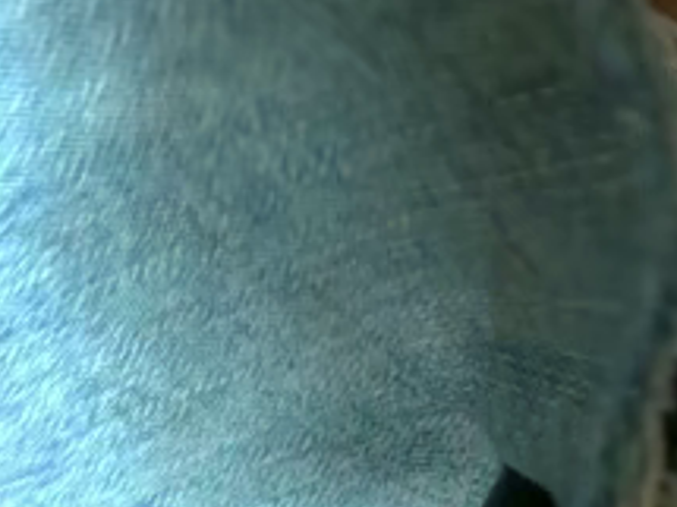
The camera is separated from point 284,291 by 85 mm.
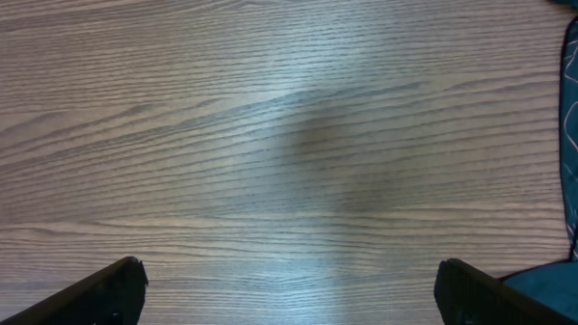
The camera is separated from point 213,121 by 307 mm.
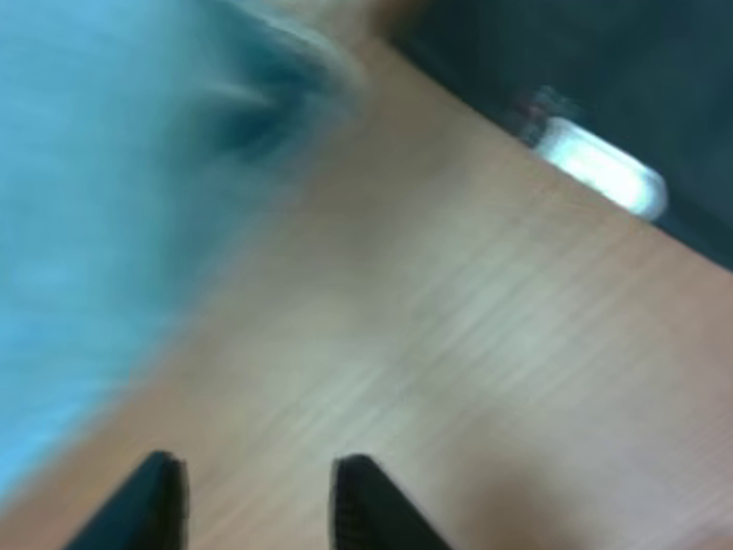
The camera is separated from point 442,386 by 251 mm.
